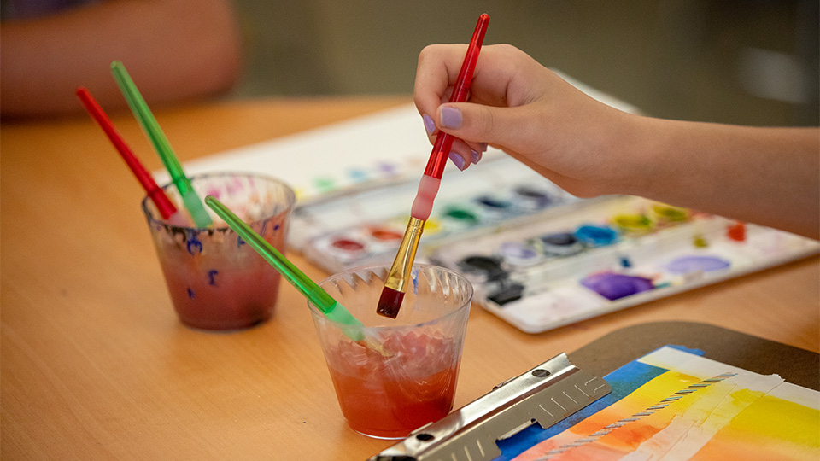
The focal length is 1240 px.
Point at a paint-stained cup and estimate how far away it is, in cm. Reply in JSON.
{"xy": [395, 348], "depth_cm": 54.6}
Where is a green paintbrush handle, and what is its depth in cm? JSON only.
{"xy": [161, 144], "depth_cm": 65.3}
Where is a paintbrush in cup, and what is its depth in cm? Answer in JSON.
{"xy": [427, 188], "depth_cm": 58.3}
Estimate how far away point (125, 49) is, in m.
1.02
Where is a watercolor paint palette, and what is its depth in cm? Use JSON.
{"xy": [390, 207], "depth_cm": 79.5}
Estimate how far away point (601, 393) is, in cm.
58.1
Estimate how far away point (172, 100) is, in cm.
104.4
